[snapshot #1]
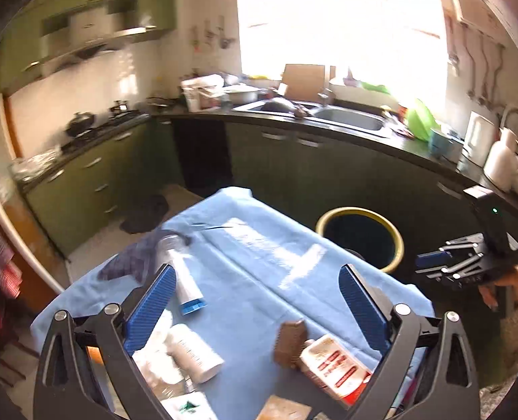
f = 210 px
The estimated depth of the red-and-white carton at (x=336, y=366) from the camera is 18.2 centimetres.
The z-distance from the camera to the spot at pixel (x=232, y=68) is 138.2 centimetres.
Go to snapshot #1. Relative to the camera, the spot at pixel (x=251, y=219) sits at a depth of 44.7 centimetres.
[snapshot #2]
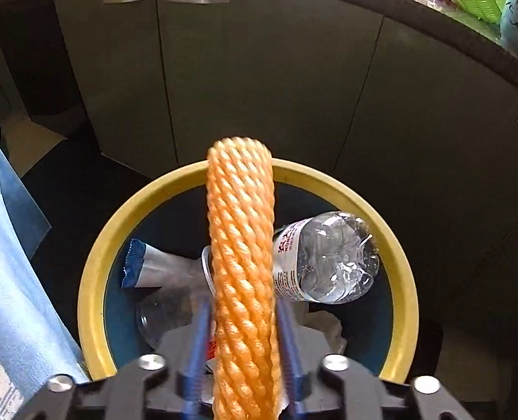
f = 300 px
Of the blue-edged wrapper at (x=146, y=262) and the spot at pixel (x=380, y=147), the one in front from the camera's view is the blue-edged wrapper at (x=146, y=262).
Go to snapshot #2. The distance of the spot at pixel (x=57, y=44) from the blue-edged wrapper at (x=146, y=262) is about 87.2 centimetres.
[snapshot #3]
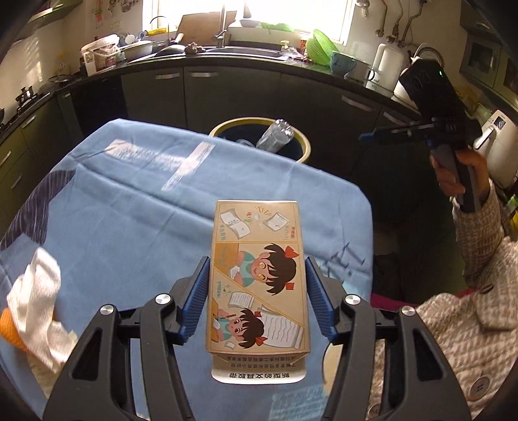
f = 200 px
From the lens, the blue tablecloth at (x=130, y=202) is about 22.7 centimetres away.
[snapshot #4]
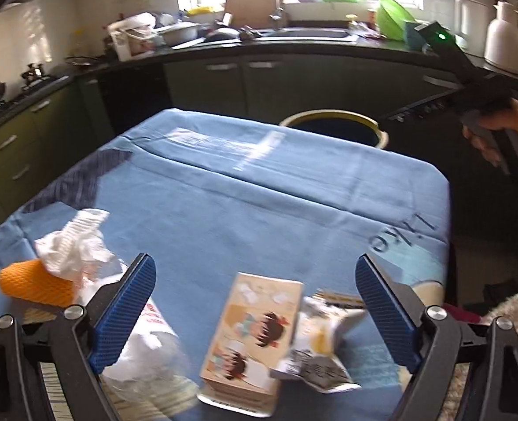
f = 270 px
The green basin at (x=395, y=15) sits 67.8 centimetres from the camera.
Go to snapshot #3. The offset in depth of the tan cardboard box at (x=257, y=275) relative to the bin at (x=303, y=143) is -34.1 centimetres.
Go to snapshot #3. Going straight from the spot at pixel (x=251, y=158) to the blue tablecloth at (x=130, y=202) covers 19.2 centimetres.
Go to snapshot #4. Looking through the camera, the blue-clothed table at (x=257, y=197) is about 33.0 centimetres away.
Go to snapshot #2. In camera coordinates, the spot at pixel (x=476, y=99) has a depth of 32.8 centimetres.
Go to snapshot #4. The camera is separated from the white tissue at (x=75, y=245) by 21.5 centimetres.
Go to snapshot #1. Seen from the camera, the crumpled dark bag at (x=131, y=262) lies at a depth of 35.3 centimetres.
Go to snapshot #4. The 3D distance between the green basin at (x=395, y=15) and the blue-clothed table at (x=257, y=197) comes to 89.1 centimetres.
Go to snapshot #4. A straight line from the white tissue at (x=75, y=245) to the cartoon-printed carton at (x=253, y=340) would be 18.3 centimetres long.
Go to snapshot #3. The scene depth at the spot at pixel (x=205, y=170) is 27.8 centimetres.
